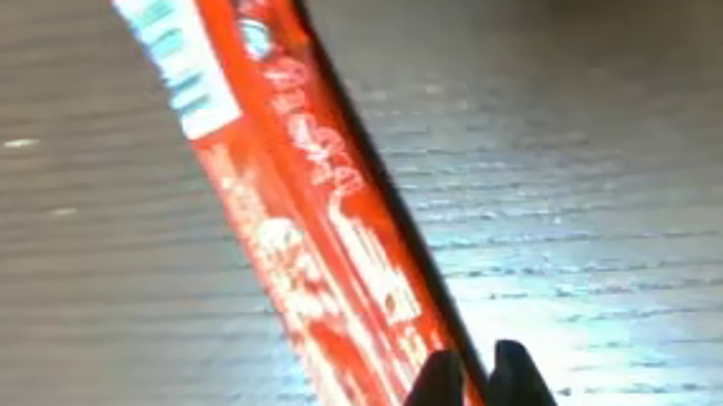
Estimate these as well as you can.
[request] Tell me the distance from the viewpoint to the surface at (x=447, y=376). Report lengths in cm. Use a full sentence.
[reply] In camera coordinates, the surface at (x=447, y=376) has a depth of 8.6cm.
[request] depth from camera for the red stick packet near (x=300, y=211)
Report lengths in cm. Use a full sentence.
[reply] The camera is separated from the red stick packet near (x=300, y=211) by 16.9cm.
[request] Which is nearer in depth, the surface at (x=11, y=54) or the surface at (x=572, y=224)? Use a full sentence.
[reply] Out of the surface at (x=11, y=54) and the surface at (x=572, y=224), closest to the camera is the surface at (x=572, y=224).
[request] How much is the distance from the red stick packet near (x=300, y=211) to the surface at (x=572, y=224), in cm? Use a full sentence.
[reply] The direct distance between the red stick packet near (x=300, y=211) and the surface at (x=572, y=224) works out to 5.4cm.
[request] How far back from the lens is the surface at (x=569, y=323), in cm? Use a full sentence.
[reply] Judging by eye, the surface at (x=569, y=323) is 16.5cm from the camera.
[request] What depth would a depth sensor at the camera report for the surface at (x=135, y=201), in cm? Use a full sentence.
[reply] From where the picture was taken, the surface at (x=135, y=201) is about 18.4cm away.
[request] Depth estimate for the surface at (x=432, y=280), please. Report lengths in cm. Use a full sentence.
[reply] Seen from the camera, the surface at (x=432, y=280) lies at a depth of 17.0cm.
